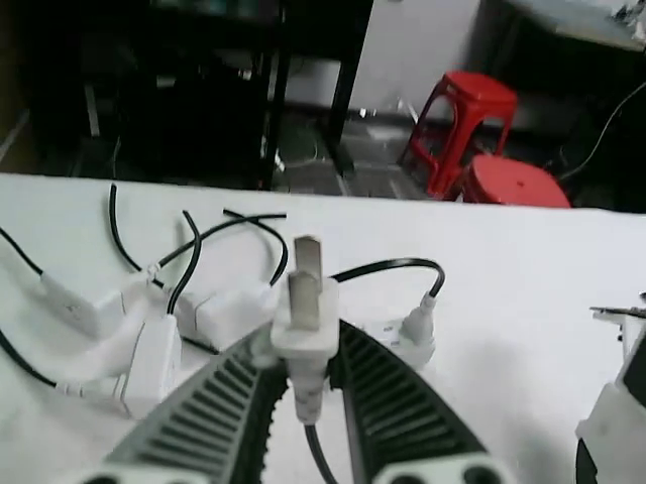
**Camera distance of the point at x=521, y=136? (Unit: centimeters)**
~186.2 cm

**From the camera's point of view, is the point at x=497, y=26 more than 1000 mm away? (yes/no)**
Yes

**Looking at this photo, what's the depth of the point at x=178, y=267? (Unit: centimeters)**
~31.8 cm

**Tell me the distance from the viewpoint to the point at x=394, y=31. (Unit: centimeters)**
~168.7 cm

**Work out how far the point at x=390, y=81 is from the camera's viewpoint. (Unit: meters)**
~1.820 m

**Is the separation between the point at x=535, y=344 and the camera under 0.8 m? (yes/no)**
Yes

